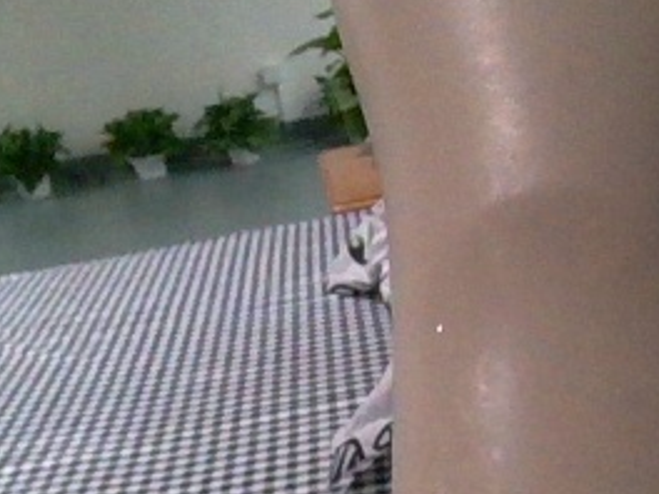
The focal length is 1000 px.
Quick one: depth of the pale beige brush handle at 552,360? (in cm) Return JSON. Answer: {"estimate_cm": 6.5}
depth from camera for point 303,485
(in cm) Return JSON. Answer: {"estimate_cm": 89.2}
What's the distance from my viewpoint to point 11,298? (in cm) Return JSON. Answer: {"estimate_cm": 153.9}
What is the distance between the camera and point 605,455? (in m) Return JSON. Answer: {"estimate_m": 0.063}
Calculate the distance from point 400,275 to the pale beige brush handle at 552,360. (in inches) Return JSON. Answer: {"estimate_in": 0.6}
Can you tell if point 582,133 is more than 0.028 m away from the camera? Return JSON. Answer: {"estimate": true}
